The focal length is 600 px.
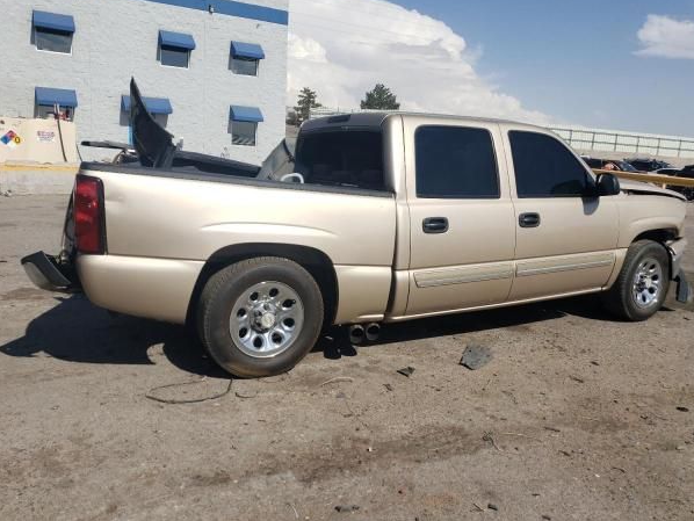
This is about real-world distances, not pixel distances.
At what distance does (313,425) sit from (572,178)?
10.5 ft

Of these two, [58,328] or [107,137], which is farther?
[107,137]

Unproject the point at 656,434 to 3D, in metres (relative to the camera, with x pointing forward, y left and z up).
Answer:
(3.54, -1.83, -1.03)

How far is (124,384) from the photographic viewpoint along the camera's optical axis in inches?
152

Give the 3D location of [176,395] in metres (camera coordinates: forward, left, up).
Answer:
(3.75, 1.06, -0.84)

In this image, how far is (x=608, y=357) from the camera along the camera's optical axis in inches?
190

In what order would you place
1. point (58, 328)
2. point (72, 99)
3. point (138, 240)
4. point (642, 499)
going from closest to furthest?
1. point (642, 499)
2. point (138, 240)
3. point (58, 328)
4. point (72, 99)

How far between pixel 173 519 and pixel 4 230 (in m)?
8.24

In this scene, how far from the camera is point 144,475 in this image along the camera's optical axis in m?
2.87

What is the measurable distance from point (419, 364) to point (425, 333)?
754 mm

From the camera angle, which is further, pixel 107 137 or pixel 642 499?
pixel 107 137

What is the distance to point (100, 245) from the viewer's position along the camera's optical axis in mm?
3530

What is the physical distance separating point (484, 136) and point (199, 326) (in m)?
2.63

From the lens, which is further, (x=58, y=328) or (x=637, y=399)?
(x=58, y=328)

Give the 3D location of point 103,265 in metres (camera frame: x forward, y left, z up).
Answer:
(3.55, 1.43, -0.03)

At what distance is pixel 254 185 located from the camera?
3734 mm

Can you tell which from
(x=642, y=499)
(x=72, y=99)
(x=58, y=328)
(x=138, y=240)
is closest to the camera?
(x=642, y=499)

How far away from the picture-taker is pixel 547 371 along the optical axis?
14.7 feet

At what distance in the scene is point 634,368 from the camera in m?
4.61

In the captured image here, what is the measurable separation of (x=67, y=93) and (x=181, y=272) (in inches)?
920

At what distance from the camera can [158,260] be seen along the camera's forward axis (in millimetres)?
3614

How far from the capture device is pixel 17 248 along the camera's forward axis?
786 centimetres

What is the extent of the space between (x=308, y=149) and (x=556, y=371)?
8.92 feet
